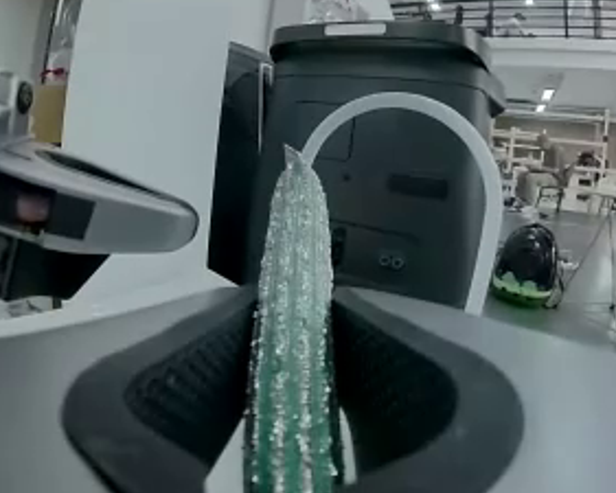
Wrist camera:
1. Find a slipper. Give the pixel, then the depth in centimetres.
Not in frame
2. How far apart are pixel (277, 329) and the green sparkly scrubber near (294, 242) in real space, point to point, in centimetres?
Around 2.9 centimeters
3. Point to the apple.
No apple in this image
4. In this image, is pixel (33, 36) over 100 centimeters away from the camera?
Yes
